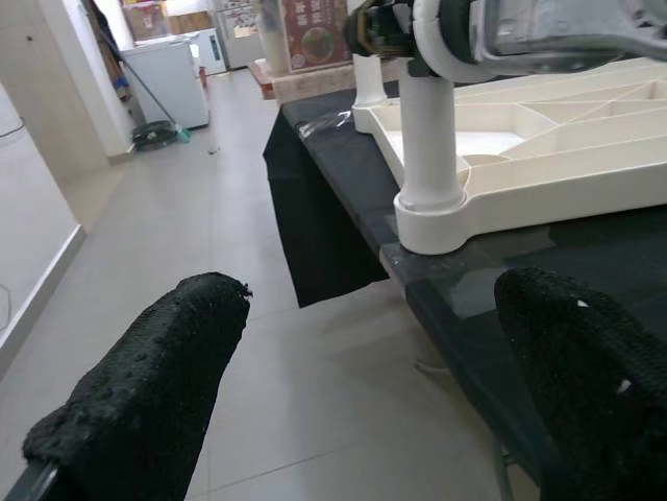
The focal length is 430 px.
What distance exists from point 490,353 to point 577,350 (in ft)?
0.516

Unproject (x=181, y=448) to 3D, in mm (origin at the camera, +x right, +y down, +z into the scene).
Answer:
(-26, 33, 71)

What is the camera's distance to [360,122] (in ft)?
1.823

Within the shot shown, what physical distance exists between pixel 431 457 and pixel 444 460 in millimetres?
25

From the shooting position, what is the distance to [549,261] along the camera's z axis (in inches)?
11.06

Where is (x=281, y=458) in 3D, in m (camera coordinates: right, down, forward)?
(-0.124, 0.453, 0.933)

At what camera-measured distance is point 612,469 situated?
0.211ft

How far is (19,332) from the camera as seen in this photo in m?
1.450

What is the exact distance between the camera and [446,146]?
27.4 cm

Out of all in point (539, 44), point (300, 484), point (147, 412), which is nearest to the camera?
point (147, 412)

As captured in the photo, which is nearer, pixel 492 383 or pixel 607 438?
pixel 607 438

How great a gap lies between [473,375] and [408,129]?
153 millimetres

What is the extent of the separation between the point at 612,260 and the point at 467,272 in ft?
0.294

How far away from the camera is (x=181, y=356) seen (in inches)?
2.84

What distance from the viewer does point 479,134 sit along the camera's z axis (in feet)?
1.578

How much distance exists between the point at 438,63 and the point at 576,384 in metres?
0.188

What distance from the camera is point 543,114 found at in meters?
0.446

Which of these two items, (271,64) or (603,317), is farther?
(271,64)

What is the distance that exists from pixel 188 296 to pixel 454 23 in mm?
184

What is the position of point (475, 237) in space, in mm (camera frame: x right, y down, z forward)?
(101, -10, 317)

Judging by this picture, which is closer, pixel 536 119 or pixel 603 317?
pixel 603 317

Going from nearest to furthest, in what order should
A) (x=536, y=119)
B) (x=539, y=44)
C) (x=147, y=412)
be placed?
(x=147, y=412) < (x=539, y=44) < (x=536, y=119)

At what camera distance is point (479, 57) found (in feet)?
0.645
